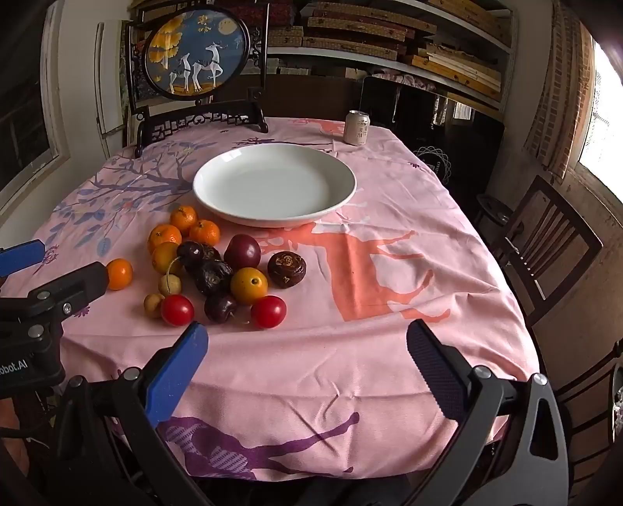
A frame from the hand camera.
At what distance from the camera does the spot at pixel [341, 195] appear? Round it.
roughly 14 in
Find the distance between the spot at pixel [433, 121] and the camera. Round it.
roughly 42 in
I need to know if the spot at pixel [511, 220] is closer than 13 in to the camera.
no
I want to know how far the spot at pixel [180, 308] is from the camera. Round it.
roughly 7 in
How far from the camera would you say the spot at pixel [233, 205] is? Round it.
roughly 13 in
